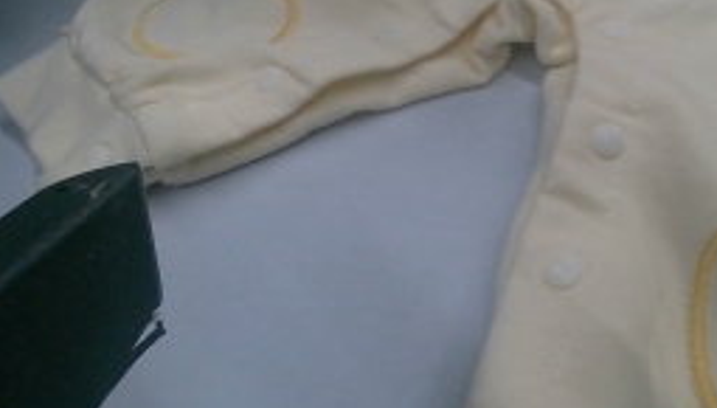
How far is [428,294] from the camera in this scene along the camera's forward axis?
0.158 m

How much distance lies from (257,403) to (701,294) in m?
0.110

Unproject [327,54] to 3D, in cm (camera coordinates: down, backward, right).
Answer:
(-4.8, -19.9, -1.0)

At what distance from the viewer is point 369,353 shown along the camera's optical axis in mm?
151

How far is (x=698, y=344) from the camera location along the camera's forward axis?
134 mm

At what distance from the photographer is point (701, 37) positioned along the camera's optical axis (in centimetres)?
17.3

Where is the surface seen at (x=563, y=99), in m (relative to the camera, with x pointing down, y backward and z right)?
(-0.031, -0.176, 0.061)

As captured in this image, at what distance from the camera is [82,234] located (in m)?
0.075

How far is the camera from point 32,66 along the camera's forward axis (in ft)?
0.765

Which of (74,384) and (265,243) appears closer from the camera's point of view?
(74,384)

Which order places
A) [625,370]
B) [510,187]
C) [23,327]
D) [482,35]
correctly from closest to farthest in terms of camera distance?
[23,327] → [625,370] → [510,187] → [482,35]

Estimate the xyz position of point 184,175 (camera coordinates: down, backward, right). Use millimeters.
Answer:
(-9, -194, -53)

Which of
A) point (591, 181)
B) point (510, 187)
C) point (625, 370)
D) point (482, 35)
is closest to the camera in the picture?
point (625, 370)

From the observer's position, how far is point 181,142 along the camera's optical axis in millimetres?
187

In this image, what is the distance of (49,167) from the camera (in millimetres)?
199

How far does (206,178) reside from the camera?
197mm

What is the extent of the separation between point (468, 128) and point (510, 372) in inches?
3.50

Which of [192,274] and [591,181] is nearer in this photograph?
[591,181]

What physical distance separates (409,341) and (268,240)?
0.053 m

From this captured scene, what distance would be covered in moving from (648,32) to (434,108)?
0.069 meters

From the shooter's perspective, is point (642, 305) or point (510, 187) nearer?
point (642, 305)

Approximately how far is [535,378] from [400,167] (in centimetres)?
8.2

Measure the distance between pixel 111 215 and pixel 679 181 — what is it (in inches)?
5.17
